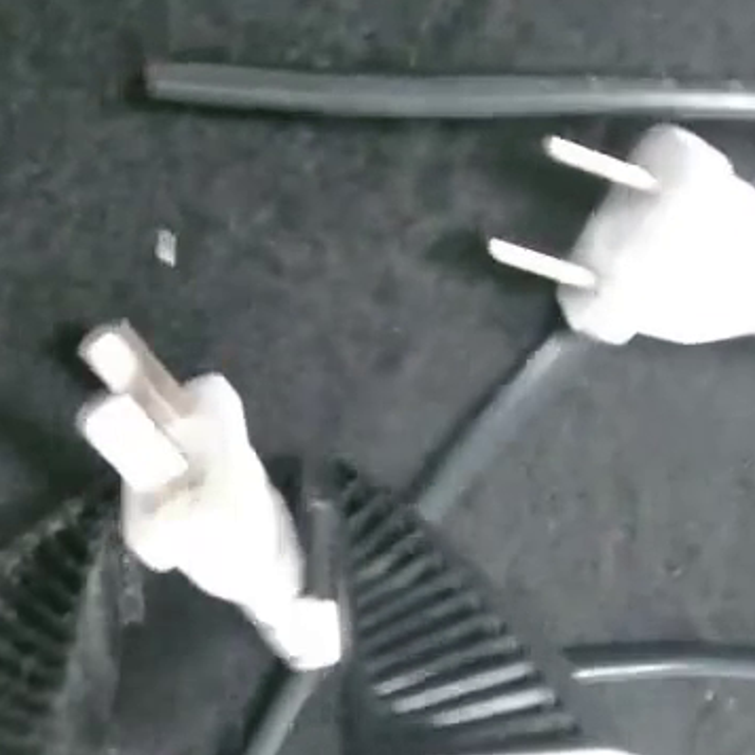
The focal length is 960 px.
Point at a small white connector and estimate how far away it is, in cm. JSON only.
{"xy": [206, 517], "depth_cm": 10.3}
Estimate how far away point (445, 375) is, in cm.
12.3
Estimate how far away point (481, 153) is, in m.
0.112
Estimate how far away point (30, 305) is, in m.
0.105
